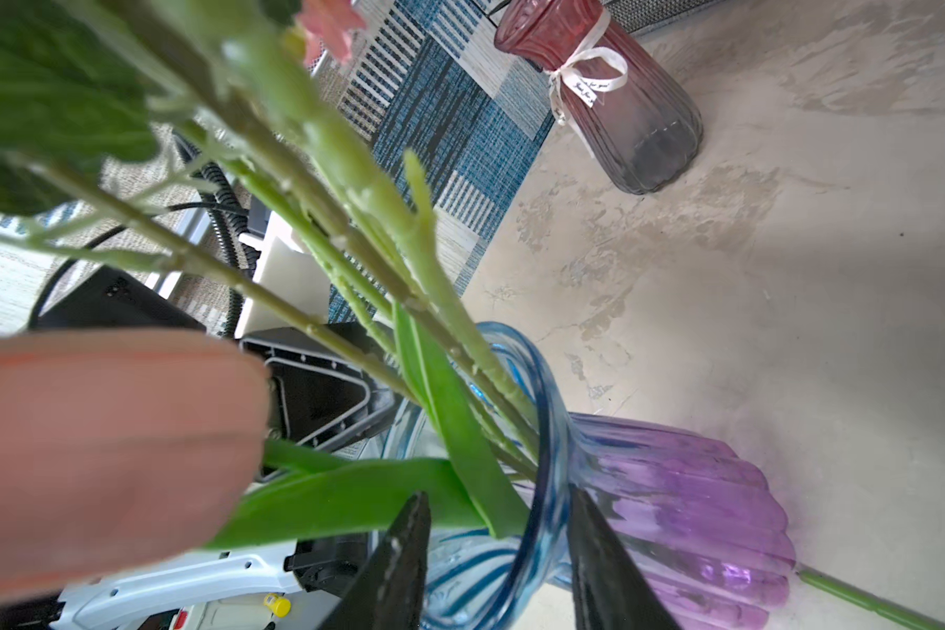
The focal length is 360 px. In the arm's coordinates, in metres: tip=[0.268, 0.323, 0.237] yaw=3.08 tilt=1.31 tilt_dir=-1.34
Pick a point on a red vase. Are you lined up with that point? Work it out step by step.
Red vase: at (642, 127)
Going straight down, the gripper lands at: (515, 518)
Error right in the picture ≈ 0.064 m
Error up in the picture ≈ 0.322 m
Picture right, in the arm's axes = (cos(yaw), sin(yaw)) = (cos(3.08), sin(3.08)) = (-0.998, 0.062)
Picture up, in the arm's axes = (-sin(yaw), cos(yaw)) = (-0.062, -0.998)
Move = error right * picture right + error up * picture up = 0.064 * (-0.998, 0.062) + 0.322 * (-0.062, -0.998) = (-0.084, -0.317) m
New position = tip + move = (0.268, 0.323) + (-0.084, -0.317) = (0.184, 0.006) m
Distance to move = sqrt((-0.084)^2 + (-0.317)^2) = 0.328 m
Lined up (within 0.02 m)? 0.328 >= 0.02, so no
